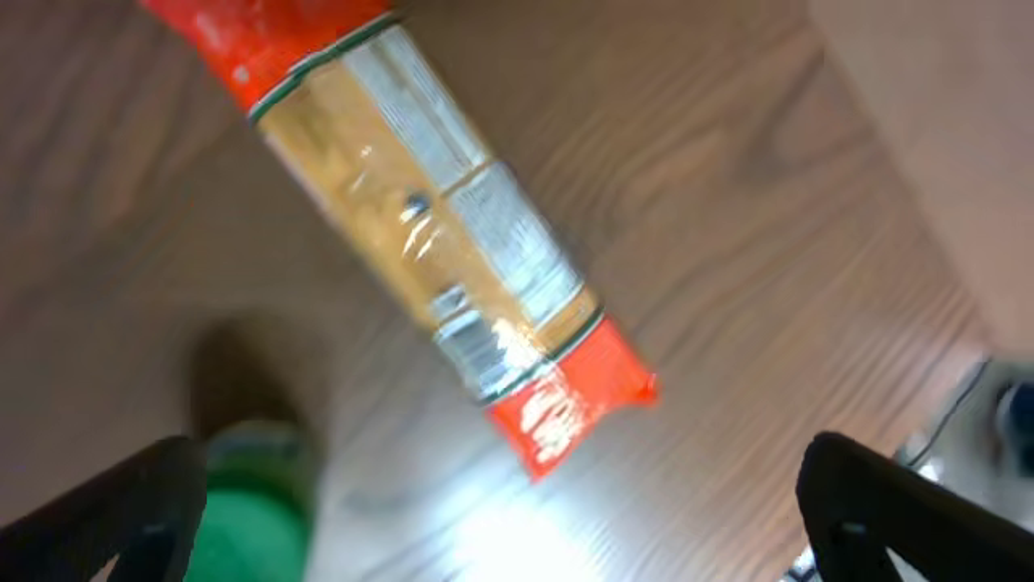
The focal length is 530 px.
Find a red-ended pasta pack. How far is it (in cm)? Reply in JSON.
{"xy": [419, 227], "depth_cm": 25.4}
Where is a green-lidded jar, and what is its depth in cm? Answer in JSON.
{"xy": [251, 518], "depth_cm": 19.9}
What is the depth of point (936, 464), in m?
0.398
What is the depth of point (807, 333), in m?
0.355
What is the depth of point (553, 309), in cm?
27.4
